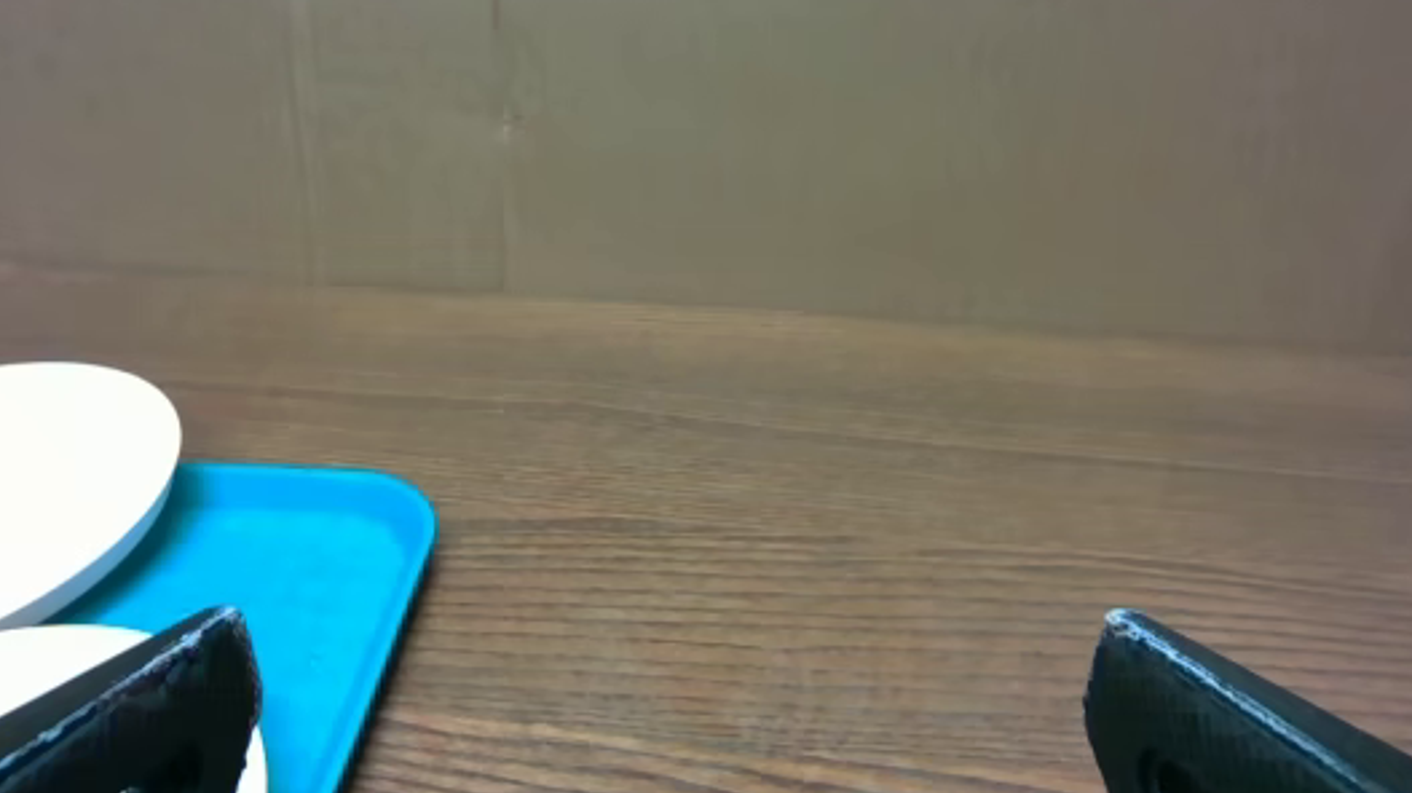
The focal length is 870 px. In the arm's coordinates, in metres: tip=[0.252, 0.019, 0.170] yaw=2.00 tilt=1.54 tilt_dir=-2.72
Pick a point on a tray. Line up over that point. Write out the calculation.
Tray: at (290, 542)
Going straight down, the gripper lands: below the image
Error right in the image ~ -0.160 m
Error up in the image ~ 0.229 m
Image right, in the arm's axes = (cos(yaw), sin(yaw)) = (cos(2.00), sin(2.00)) = (-0.416, 0.909)
Image up, in the arm's axes = (-sin(yaw), cos(yaw)) = (-0.909, -0.416)
Move = error right * image right + error up * image up = -0.160 * (-0.416, 0.909) + 0.229 * (-0.909, -0.416) = (-0.142, -0.241) m
Goal = tip + move = (0.252, 0.019) + (-0.142, -0.241) = (0.110, -0.222) m
Length of the move = sqrt((-0.142)**2 + (-0.241)**2) = 0.280 m
Lined up before moving (within 0.02 m)? 0.280 >= 0.02, so no
